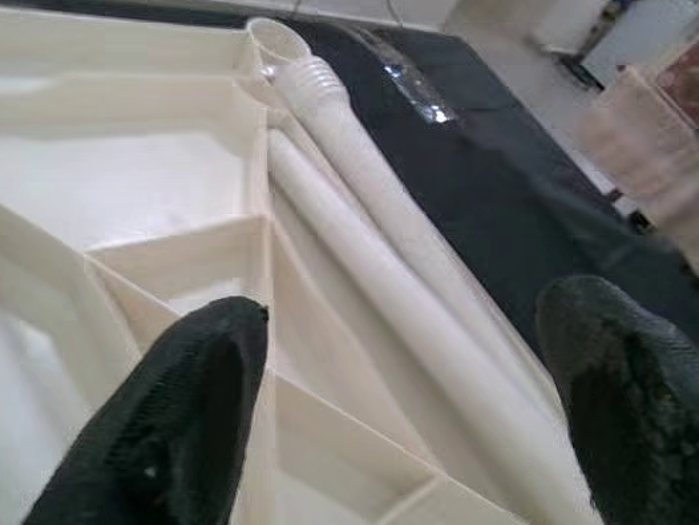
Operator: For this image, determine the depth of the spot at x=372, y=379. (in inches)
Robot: 10.4 inches.
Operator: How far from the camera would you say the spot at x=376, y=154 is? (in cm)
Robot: 35.6 centimetres.
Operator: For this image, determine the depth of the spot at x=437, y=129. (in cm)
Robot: 54.4 centimetres.
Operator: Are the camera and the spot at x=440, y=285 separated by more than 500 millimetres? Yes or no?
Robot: No.
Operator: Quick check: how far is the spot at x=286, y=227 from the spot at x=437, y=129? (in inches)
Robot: 11.7 inches.
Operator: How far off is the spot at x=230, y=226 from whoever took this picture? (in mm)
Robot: 281 millimetres.
